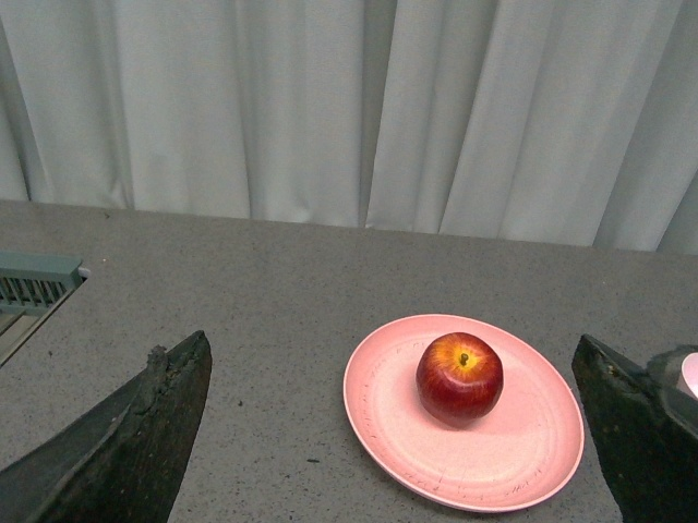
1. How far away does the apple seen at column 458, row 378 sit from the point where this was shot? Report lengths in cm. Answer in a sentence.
From the viewpoint of this photo, the apple seen at column 458, row 378 is 38.1 centimeters away.
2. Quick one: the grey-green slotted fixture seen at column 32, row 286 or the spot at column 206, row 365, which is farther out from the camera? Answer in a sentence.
Checking the spot at column 206, row 365 against the grey-green slotted fixture seen at column 32, row 286, the farther from the camera turns out to be the grey-green slotted fixture seen at column 32, row 286.
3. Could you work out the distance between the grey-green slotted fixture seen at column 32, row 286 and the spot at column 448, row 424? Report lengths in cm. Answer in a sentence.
Going straight from the grey-green slotted fixture seen at column 32, row 286 to the spot at column 448, row 424 covers 59.9 centimeters.
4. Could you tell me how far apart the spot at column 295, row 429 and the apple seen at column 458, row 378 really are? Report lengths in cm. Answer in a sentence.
In the real scene, the spot at column 295, row 429 and the apple seen at column 458, row 378 are separated by 15.9 centimeters, point to point.
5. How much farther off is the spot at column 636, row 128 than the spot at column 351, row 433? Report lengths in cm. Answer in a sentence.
The range offset of the spot at column 636, row 128 beyond the spot at column 351, row 433 is 25.1 centimeters.
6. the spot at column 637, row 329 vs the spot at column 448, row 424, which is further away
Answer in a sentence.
Of the spot at column 637, row 329 and the spot at column 448, row 424, the one sitting further away is the spot at column 637, row 329.
